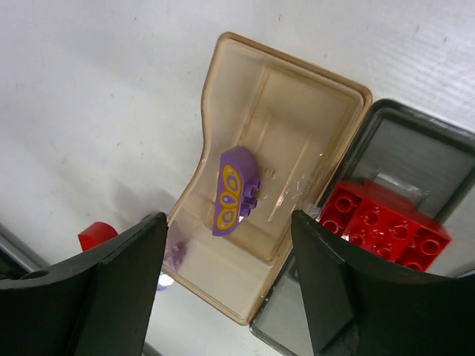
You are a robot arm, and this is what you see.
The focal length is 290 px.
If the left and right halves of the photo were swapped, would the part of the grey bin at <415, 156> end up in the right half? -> no
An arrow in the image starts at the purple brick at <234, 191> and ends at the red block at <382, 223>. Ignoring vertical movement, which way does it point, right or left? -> right
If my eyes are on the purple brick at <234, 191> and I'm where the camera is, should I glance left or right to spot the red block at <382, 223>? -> right
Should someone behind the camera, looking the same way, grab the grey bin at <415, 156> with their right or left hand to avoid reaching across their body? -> right
